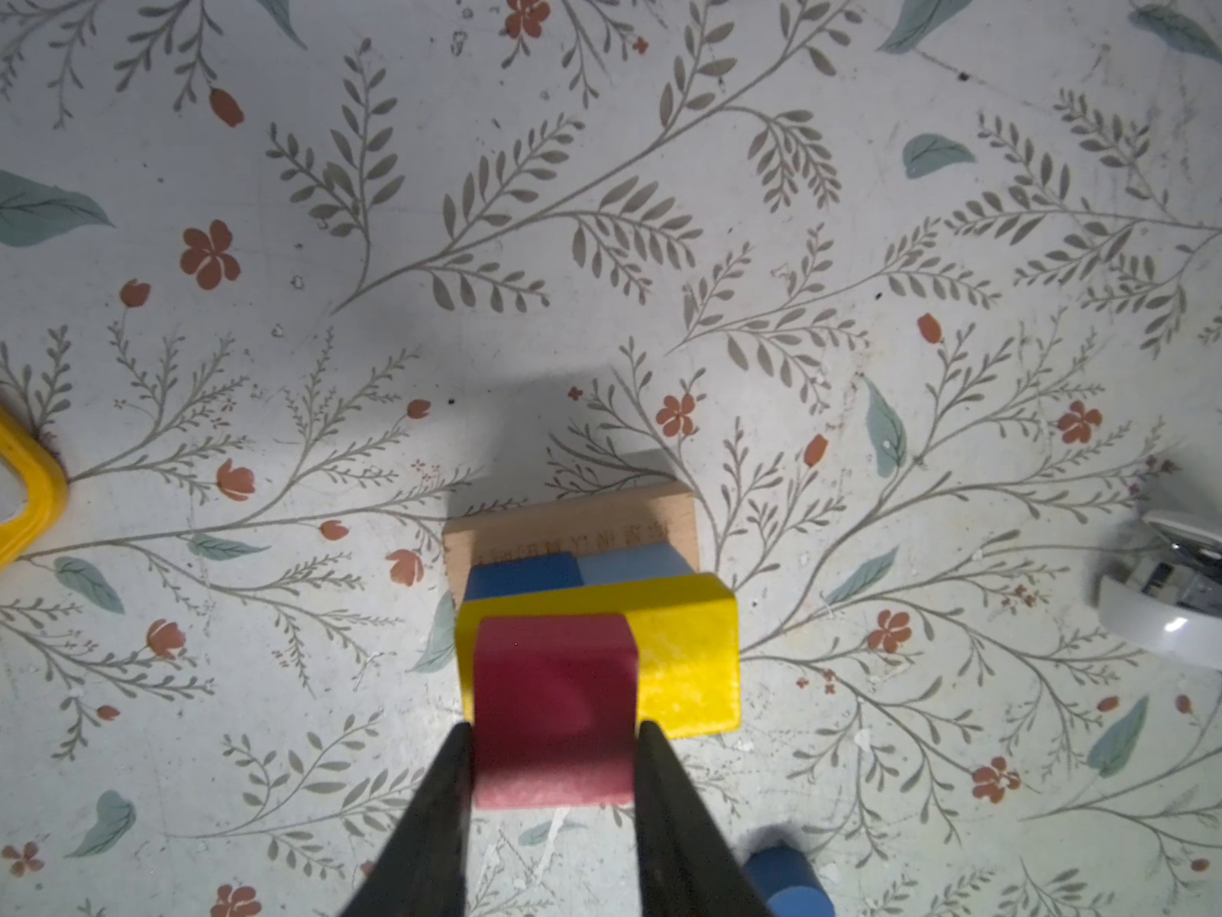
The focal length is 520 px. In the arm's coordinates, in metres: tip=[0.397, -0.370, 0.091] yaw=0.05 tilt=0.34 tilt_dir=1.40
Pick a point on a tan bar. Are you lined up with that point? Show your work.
Tan bar: at (572, 529)
Spot straight below the gripper: (549, 757)
Error right in the image ≈ 0.011 m
Error up in the image ≈ 0.023 m
Image right, in the arm's axes = (cos(yaw), sin(yaw)) = (cos(0.05), sin(0.05)) = (0.999, 0.050)
Image up, in the arm's axes = (-sin(yaw), cos(yaw)) = (-0.050, 0.999)
Move = error right × image right + error up × image up = 0.011 × (0.999, 0.050) + 0.023 × (-0.050, 0.999) = (0.010, 0.024) m
New position = tip + move = (0.397, -0.370) + (0.010, 0.024) = (0.407, -0.346) m
Distance to move = √(0.010² + 0.024²) = 0.026 m
Lined up (within 0.02 m)? 0.026 ≥ 0.02, so no
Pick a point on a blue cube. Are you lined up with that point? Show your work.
Blue cube: at (518, 575)
Spot straight below the gripper: (549, 757)
Error right in the image ≈ -0.004 m
Error up in the image ≈ 0.015 m
Image right, in the arm's axes = (cos(yaw), sin(yaw)) = (cos(0.05), sin(0.05)) = (0.999, 0.050)
Image up, in the arm's axes = (-sin(yaw), cos(yaw)) = (-0.050, 0.999)
Move = error right × image right + error up × image up = -0.004 × (0.999, 0.050) + 0.015 × (-0.050, 0.999) = (-0.005, 0.015) m
New position = tip + move = (0.397, -0.370) + (-0.005, 0.015) = (0.392, -0.355) m
Distance to move = √((-0.005)² + 0.015²) = 0.016 m
Lined up (within 0.02 m)? 0.016 < 0.02, so yes
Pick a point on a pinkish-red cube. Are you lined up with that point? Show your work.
Pinkish-red cube: at (553, 698)
Spot straight below the gripper: (549, 757)
Error right in the image ≈ 0.001 m
Error up in the image ≈ 0.011 m
Image right, in the arm's axes = (cos(yaw), sin(yaw)) = (cos(0.05), sin(0.05)) = (0.999, 0.050)
Image up, in the arm's axes = (-sin(yaw), cos(yaw)) = (-0.050, 0.999)
Move = error right × image right + error up × image up = 0.001 × (0.999, 0.050) + 0.011 × (-0.050, 0.999) = (0.000, 0.011) m
New position = tip + move = (0.397, -0.370) + (0.000, 0.011) = (0.397, -0.359) m
Distance to move = √(0.000² + 0.011²) = 0.011 m
Lined up (within 0.02 m)? 0.011 < 0.02, so yes
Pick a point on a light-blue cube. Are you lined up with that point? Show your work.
Light-blue cube: at (637, 564)
Spot straight below the gripper: (549, 757)
Error right in the image ≈ 0.028 m
Error up in the image ≈ 0.018 m
Image right, in the arm's axes = (cos(yaw), sin(yaw)) = (cos(0.05), sin(0.05)) = (0.999, 0.050)
Image up, in the arm's axes = (-sin(yaw), cos(yaw)) = (-0.050, 0.999)
Move = error right × image right + error up × image up = 0.028 × (0.999, 0.050) + 0.018 × (-0.050, 0.999) = (0.027, 0.019) m
New position = tip + move = (0.397, -0.370) + (0.027, 0.019) = (0.424, -0.351) m
Distance to move = √(0.027² + 0.019²) = 0.033 m
Lined up (within 0.02 m)? 0.033 ≥ 0.02, so no
